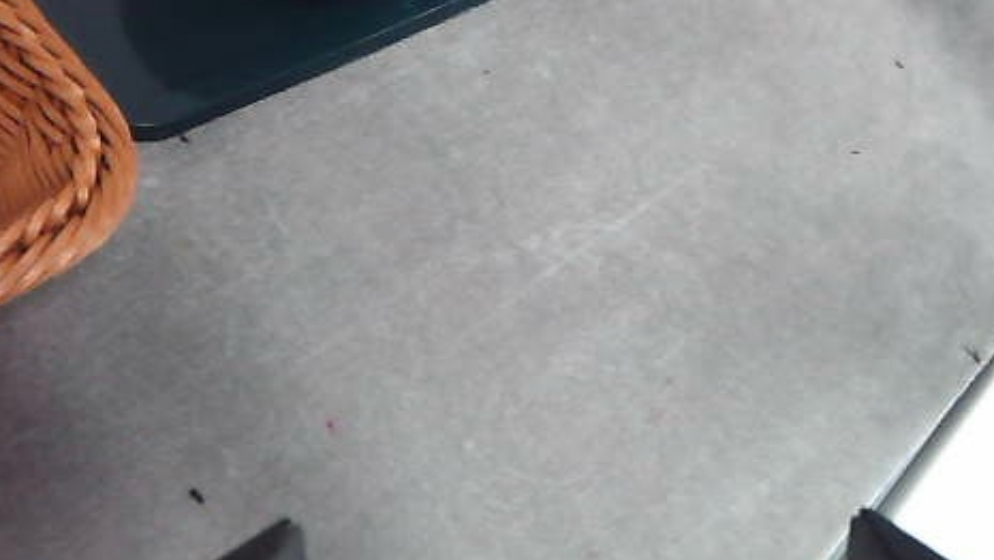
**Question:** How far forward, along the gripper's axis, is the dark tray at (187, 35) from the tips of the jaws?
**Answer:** 24.6 cm

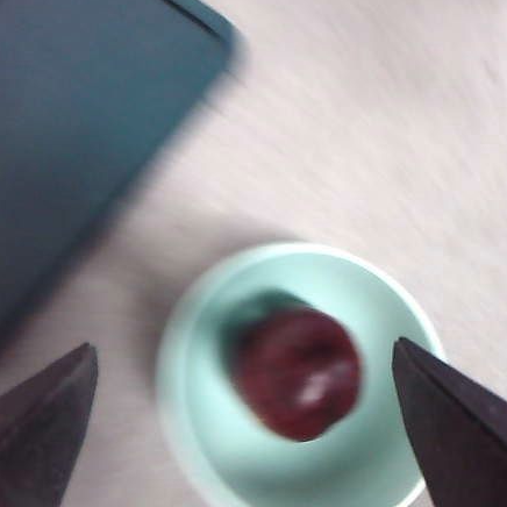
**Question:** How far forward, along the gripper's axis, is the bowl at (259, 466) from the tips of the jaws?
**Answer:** 9.6 cm

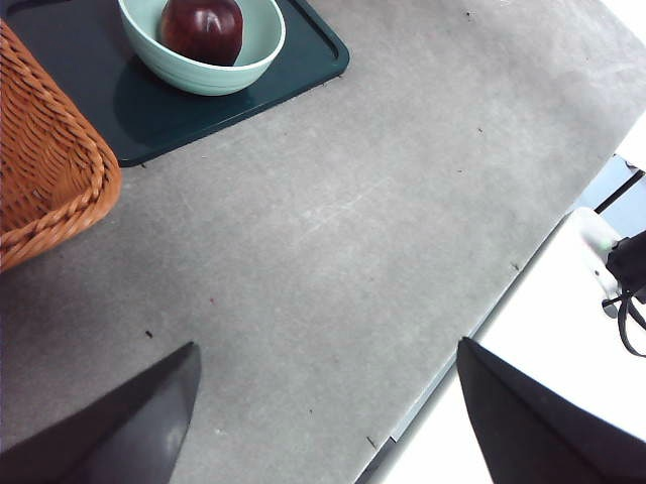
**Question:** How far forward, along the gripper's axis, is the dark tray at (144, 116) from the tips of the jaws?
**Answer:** 24.7 cm

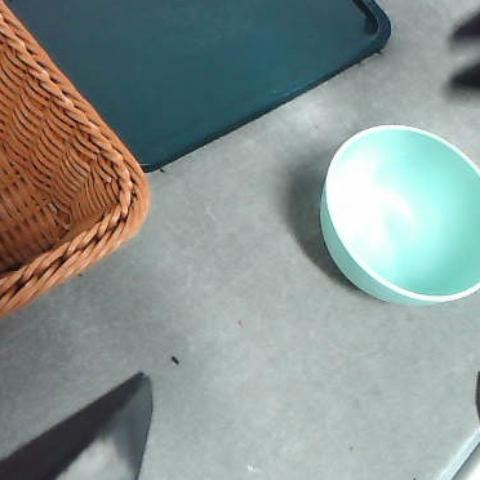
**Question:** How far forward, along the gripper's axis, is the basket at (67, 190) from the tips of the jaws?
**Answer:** 20.7 cm

